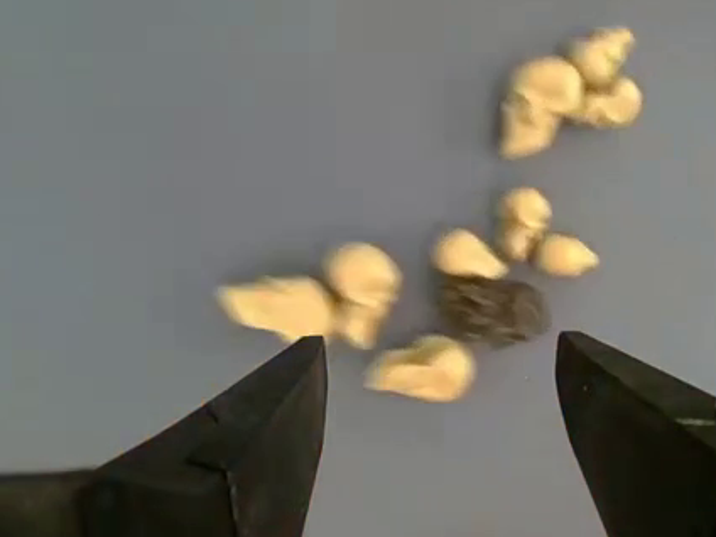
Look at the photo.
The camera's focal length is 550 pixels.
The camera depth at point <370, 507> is 20.4 cm.
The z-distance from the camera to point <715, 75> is 19.9 cm.
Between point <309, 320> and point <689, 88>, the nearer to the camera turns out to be point <309, 320>.
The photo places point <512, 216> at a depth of 18.4 cm.
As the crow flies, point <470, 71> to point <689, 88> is 8.9 cm.
